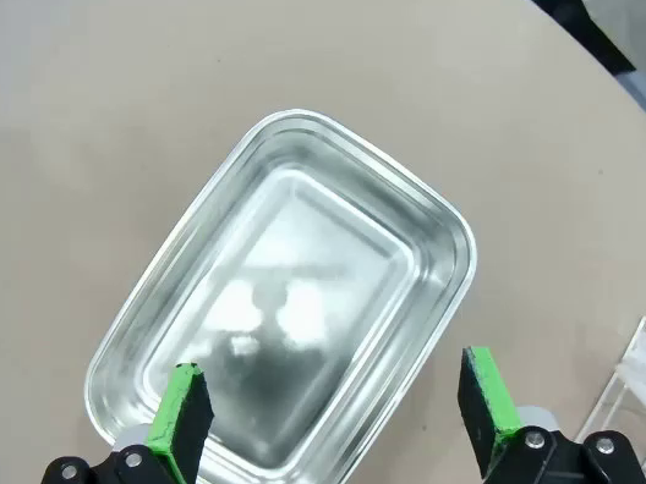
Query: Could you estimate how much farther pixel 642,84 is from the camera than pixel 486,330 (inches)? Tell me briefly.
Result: 40.9 inches more distance.
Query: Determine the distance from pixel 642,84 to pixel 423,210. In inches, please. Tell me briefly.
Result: It comes to 65.8 inches.
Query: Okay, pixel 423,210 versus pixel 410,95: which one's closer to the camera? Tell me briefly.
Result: The nearer one is pixel 423,210.
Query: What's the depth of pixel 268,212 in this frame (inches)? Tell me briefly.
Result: Depth: 10.0 inches.
